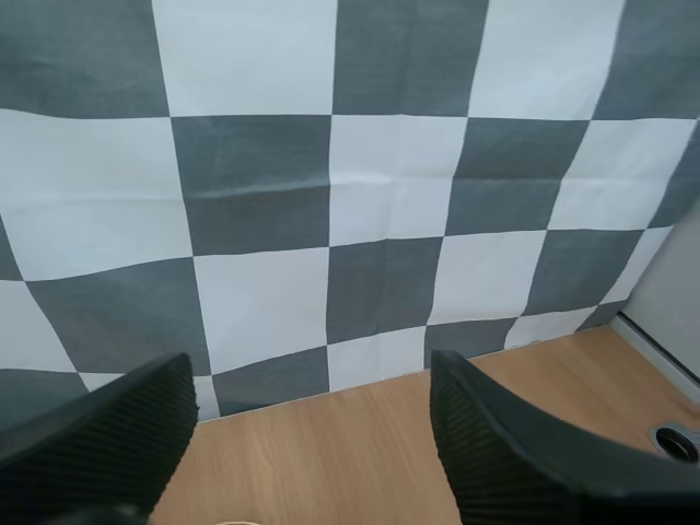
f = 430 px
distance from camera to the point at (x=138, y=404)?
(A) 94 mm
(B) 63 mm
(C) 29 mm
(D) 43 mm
A
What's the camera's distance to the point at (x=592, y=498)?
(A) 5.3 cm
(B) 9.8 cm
A
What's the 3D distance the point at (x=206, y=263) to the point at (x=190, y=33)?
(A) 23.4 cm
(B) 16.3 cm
A
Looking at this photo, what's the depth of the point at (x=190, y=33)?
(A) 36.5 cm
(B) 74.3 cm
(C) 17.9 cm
A
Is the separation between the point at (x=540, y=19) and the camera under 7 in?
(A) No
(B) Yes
A
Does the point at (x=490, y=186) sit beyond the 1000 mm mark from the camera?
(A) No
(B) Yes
A
